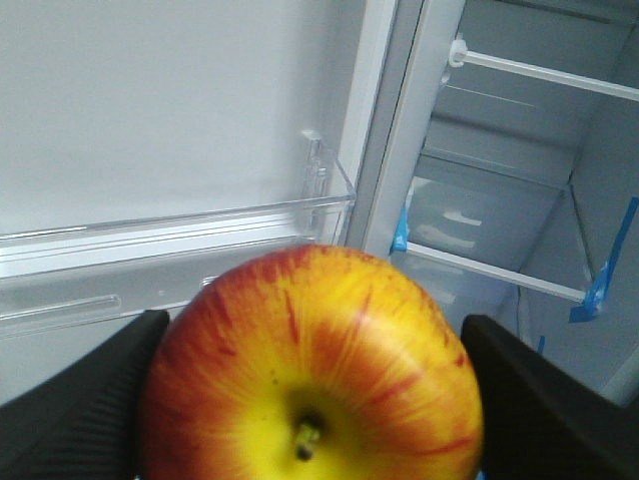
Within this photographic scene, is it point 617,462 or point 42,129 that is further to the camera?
point 42,129

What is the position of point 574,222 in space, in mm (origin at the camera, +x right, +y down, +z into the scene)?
(536, -36, 1054)

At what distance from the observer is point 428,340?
0.093 m

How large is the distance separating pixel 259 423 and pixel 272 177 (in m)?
0.274

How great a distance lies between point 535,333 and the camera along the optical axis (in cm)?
107.5

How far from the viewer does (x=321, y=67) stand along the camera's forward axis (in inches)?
12.41

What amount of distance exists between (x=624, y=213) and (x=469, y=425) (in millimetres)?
897

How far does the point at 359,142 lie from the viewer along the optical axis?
34.2 centimetres

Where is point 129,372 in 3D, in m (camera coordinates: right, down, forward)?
(-0.035, 0.025, 0.094)

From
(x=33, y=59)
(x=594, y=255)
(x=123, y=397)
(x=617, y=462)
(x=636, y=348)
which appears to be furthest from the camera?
(x=594, y=255)

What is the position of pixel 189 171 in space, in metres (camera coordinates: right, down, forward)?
(-0.084, -0.044, 0.322)

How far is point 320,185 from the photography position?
348 mm

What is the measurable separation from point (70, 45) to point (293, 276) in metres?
0.227

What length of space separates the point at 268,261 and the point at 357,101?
23.7 cm

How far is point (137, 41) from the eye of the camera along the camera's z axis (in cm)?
26.5

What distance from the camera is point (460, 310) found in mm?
1398

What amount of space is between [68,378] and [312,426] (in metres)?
0.043

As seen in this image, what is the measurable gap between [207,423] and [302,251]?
0.120ft

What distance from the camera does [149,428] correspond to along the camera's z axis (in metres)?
0.095

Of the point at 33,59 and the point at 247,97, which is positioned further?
the point at 247,97

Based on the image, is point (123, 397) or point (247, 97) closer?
point (123, 397)

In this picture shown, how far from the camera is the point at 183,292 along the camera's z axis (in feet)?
1.229

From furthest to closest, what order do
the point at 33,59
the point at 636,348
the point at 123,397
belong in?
the point at 636,348 → the point at 33,59 → the point at 123,397
